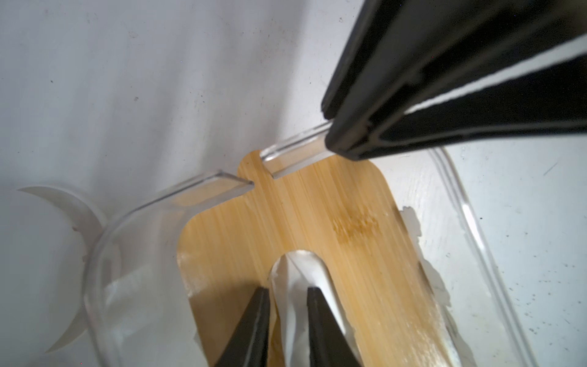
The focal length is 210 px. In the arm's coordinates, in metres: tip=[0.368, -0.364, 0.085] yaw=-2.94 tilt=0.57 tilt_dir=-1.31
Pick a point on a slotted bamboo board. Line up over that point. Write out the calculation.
Slotted bamboo board: pixel (327, 210)
Where the gripper would land: (290, 295)
Error right in the image: about 0.018 m
Error up in the image: about 0.036 m
Image right, in the arm's axes = (cos(yaw), sin(yaw)) = (cos(-2.94), sin(-2.94)) = (-0.980, -0.200)
Image up, in the arm's axes = (-sin(yaw), cos(yaw)) = (0.200, -0.980)
Move = error right * image right + error up * image up = 0.018 * (-0.980, -0.200) + 0.036 * (0.200, -0.980) = (-0.010, -0.039) m
Target = tip + move = (0.368, -0.364) + (-0.010, -0.039) = (0.358, -0.403) m
Length of the move = sqrt((-0.010)^2 + (-0.039)^2) = 0.040 m
Lined up already (within 0.02 m)? 0.040 >= 0.02, so no
